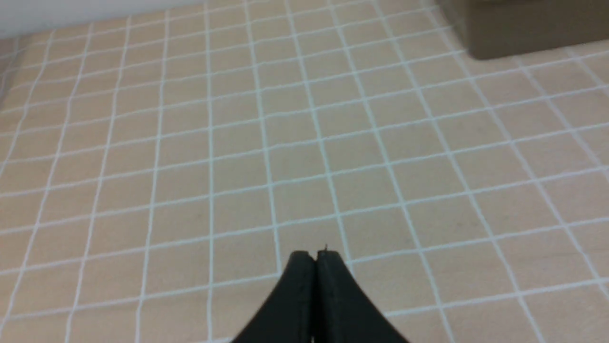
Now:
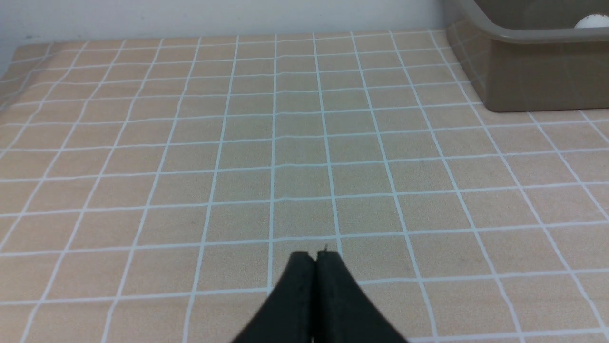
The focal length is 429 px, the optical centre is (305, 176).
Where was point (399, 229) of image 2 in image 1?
[396, 200]
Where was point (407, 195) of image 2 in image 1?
[400, 163]
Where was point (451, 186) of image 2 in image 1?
[442, 149]
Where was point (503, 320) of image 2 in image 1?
[499, 279]
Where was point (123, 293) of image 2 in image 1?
[147, 292]
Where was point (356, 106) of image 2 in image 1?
[341, 71]
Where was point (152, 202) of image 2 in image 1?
[156, 199]
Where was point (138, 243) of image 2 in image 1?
[150, 242]
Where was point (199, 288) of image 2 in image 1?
[215, 280]
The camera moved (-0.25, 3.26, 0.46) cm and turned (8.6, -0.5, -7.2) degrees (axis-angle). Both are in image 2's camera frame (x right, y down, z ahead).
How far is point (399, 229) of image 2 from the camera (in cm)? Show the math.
In image 1: (396, 200)
Lens distortion: small
Without the rotation = (396, 200) rotated by (-8.6, 0.5, 7.2) degrees = (394, 277)
Shift in y = 277 - 229 = 48 px
Pixels from centre = 277 - 176 = 101 px
Depth = (focal length * move down - pixels from centre * move ahead) / shift = (429 * 3.26 - 101 * 0.46) / 48 = (1398.54 - 46.46) / 48 = 1352.08 / 48 = 28.2 cm
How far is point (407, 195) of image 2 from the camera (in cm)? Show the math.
In image 1: (400, 163)
Lens distortion: small
Without the rotation = (400, 163) rotated by (-8.6, 0.5, 7.2) degrees = (402, 240)
Shift in y = 240 - 195 = 45 px
Pixels from centre = 240 - 176 = 64 px
Depth = (focal length * move down - pixels from centre * move ahead) / shift = (429 * 3.26 - 64 * 0.46) / 45 = (1398.54 - 29.44) / 45 = 1369.1 / 45 = 30.4 cm
